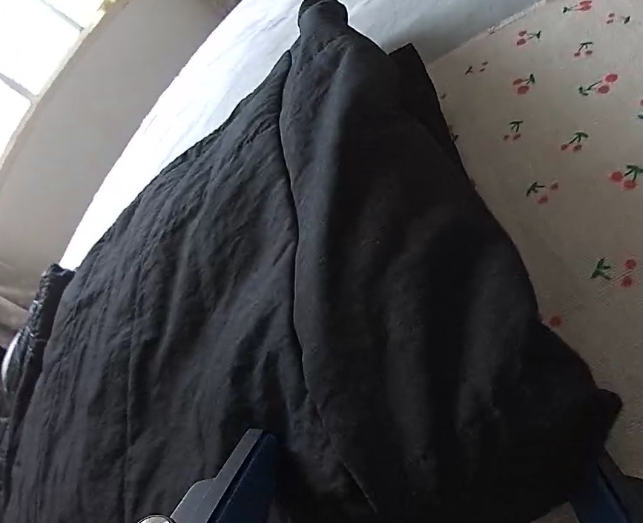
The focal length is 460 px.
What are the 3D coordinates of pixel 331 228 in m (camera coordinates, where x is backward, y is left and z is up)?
(-0.130, -0.003, 0.009)

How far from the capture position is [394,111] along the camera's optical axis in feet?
0.521

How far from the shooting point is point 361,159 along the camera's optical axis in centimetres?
14.3

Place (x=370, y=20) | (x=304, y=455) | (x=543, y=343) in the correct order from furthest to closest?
1. (x=370, y=20)
2. (x=304, y=455)
3. (x=543, y=343)

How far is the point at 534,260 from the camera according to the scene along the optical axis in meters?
0.141

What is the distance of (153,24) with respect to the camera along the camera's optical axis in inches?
75.41

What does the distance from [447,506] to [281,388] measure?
2.34 inches

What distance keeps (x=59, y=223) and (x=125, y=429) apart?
6.995 feet

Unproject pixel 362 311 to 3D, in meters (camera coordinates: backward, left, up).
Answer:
(-0.114, -0.010, -0.013)

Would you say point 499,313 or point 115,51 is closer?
point 499,313

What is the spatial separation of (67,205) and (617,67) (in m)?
2.251

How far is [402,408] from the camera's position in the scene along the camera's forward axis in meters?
0.098

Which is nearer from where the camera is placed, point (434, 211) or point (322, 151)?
point (434, 211)

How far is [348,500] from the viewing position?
0.099 metres

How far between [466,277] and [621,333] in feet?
0.164

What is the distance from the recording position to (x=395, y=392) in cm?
10.1

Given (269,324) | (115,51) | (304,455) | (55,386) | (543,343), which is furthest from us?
(115,51)

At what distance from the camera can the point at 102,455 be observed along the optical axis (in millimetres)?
191

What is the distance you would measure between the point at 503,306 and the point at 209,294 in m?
0.124

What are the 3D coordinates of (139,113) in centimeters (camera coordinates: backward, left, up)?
(-200.0, 89.7, 70.8)

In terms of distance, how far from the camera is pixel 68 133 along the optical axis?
187.7cm

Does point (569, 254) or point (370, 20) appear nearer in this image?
point (569, 254)
